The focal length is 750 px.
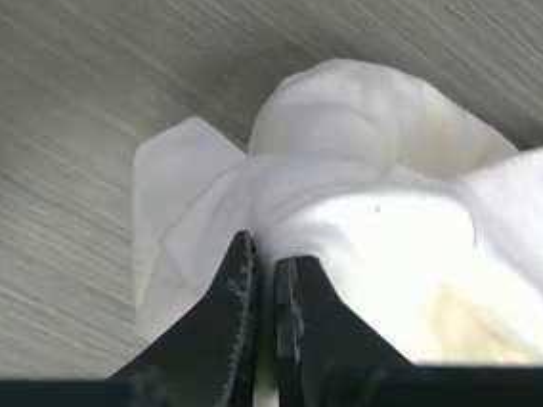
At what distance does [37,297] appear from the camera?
0.32 metres

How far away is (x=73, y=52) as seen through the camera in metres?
0.30

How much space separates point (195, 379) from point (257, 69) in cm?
26.7

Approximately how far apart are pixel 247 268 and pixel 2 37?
0.21 metres

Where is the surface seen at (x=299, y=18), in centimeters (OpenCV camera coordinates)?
(1.3, -8.4, 33.6)

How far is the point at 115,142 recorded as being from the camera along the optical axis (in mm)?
319

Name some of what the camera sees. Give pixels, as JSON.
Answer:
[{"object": "bunched cream cloth", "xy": [337, 180]}]

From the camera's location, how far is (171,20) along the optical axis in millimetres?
316

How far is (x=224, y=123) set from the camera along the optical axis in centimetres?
33.4

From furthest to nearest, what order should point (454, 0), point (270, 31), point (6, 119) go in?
point (454, 0), point (270, 31), point (6, 119)

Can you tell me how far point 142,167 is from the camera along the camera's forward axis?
0.32 meters

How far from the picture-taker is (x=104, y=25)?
1.004ft

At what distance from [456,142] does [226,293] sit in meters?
0.28

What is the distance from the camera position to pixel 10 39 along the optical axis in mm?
295

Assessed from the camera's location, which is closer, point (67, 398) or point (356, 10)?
point (67, 398)

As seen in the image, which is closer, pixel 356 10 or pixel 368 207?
pixel 368 207

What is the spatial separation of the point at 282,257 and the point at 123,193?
203 millimetres

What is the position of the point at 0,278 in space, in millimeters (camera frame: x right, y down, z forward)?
(-111, 30, 314)
